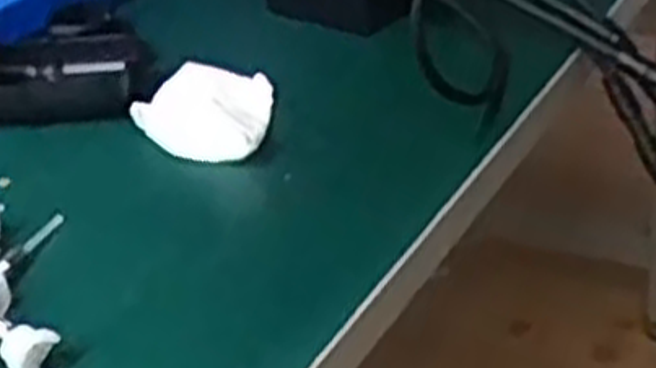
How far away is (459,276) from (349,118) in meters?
0.854

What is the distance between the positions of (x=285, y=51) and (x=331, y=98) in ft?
0.213

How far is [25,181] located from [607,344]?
0.926m

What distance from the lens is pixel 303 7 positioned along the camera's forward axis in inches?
24.78

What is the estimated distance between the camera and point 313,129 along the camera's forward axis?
1.750 ft

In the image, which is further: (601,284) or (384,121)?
(601,284)

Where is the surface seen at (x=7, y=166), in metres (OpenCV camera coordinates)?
(-0.144, -0.008, 0.528)

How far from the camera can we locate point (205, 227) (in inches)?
18.96

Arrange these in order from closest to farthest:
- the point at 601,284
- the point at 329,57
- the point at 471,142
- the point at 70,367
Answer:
the point at 70,367, the point at 471,142, the point at 329,57, the point at 601,284

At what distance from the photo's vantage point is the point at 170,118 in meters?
0.534

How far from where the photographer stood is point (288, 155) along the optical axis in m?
0.516

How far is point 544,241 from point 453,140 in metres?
0.881

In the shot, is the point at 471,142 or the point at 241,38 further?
the point at 241,38

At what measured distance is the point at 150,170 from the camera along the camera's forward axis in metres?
0.521

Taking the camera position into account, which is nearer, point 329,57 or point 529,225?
point 329,57

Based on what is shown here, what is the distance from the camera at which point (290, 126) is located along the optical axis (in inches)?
21.01

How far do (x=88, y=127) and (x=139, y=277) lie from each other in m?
0.109

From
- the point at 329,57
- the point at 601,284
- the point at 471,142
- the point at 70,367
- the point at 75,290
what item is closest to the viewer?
the point at 70,367

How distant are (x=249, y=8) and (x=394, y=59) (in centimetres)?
10.7

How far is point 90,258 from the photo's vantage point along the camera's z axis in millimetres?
469

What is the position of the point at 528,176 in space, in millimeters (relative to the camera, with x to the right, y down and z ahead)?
(223, -8, 1313)

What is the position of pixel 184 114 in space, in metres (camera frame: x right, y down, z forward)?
(-0.065, -0.031, 0.532)

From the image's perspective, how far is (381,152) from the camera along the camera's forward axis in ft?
1.673
